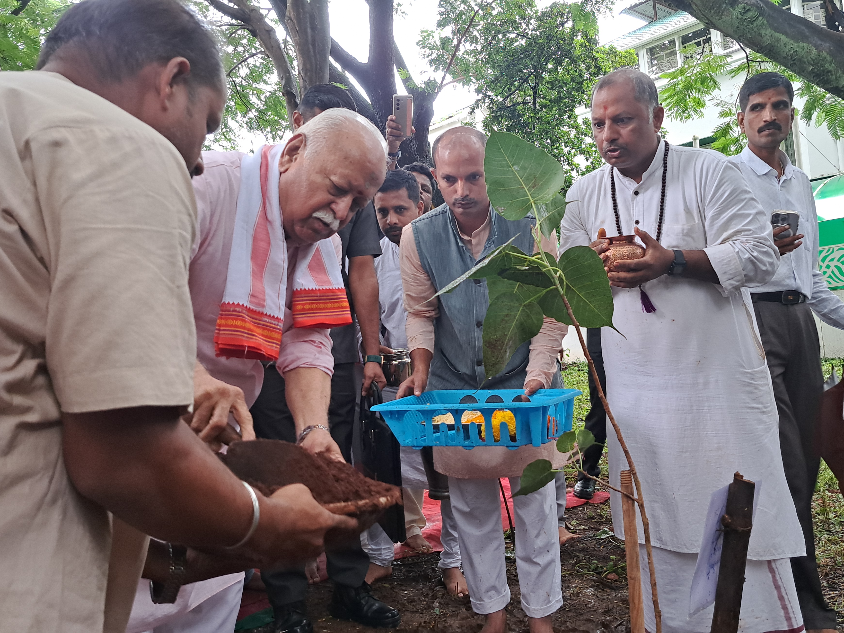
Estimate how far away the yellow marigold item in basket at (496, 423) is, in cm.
220.3
